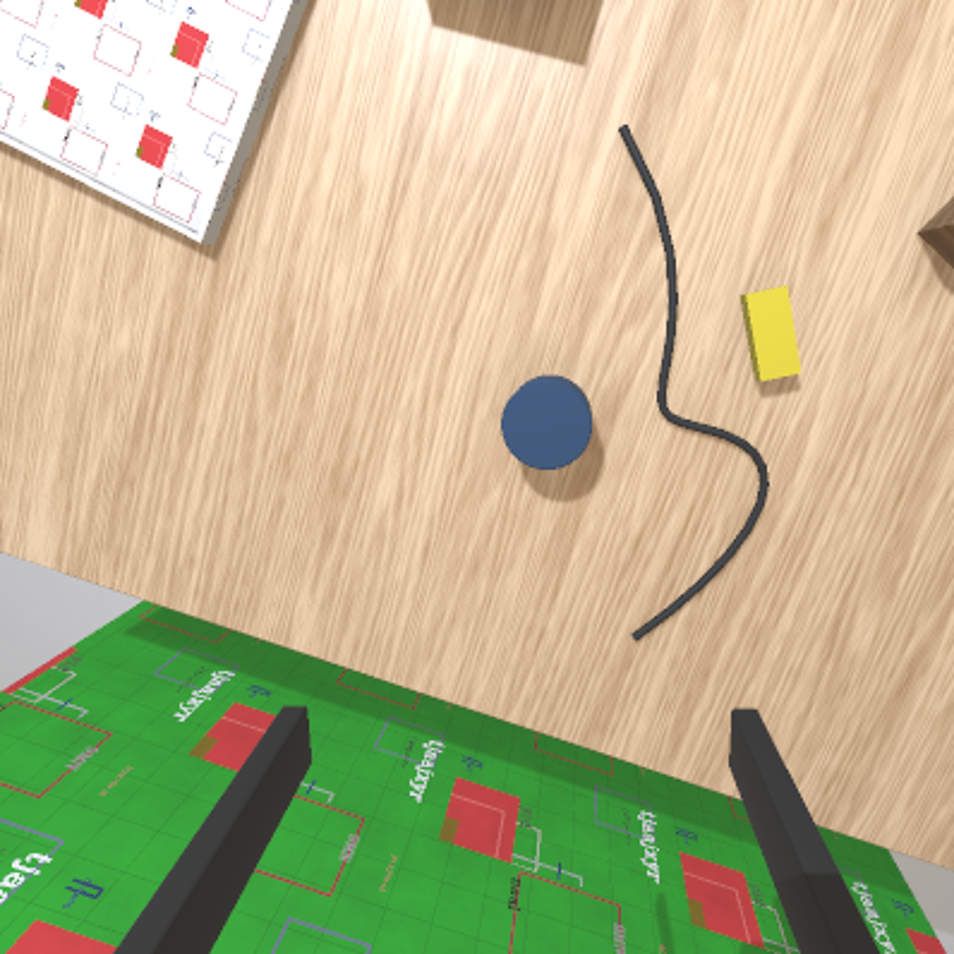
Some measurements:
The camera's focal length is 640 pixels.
> Tell me the end-effector-frame translation to the block at pixel (770, 334). Answer in cm. Return JSON. Count right and up and forward as positive.
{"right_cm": 13.9, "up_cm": 6.1, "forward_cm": 29.5}
> Up or down from the gripper's aim in the wrist cam: how far to the cylinder at pixel (547, 423) (cm)? Return JSON. Use signs: + is up.
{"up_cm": 0.8}
> Looking at the wrist camera feed, what's the up/down separation between the point at (859, 168) and the gripper's pointing line (cm)? Return JSON. Positive means up.
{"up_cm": 16.0}
> In the wrist view, how should the gripper be shifted to sit in line with the point at (873, 372) (cm)? Return JSON. Count right and up as positive.
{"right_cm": 21.0, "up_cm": 3.6}
> how much to nudge the hand left or right for the cylinder at pixel (547, 423)
Answer in cm. Return JSON. Use signs: + is right.
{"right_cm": 0.2}
> how far left-right is the point at (859, 168) relative to the hand
Answer in cm. Return JSON. Use signs: + is right.
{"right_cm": 19.1}
